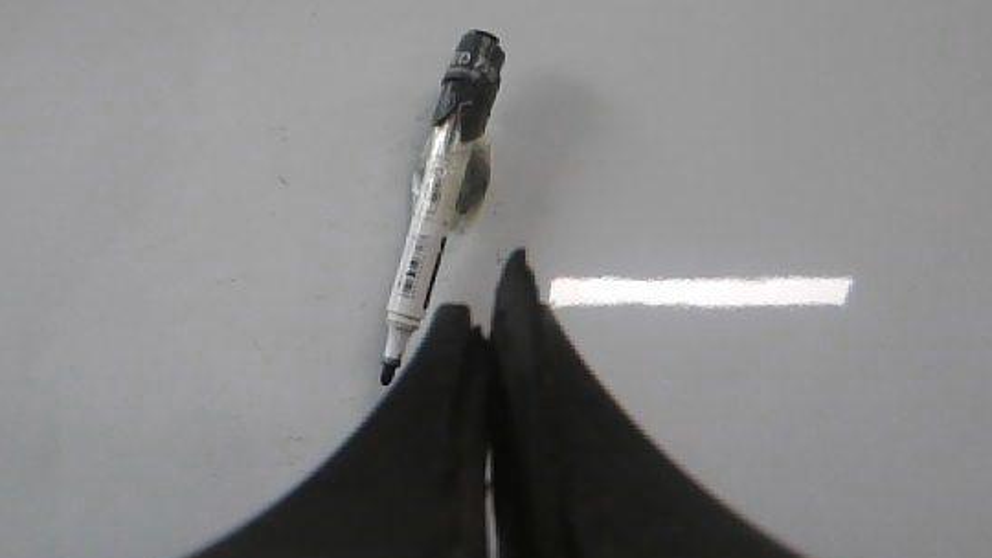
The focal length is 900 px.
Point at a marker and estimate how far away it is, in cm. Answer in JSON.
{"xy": [438, 213], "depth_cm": 34.1}
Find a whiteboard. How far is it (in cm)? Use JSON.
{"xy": [149, 94], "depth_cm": 37.4}
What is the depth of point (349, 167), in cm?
36.9
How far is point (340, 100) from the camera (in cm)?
37.4
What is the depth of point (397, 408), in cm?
8.5
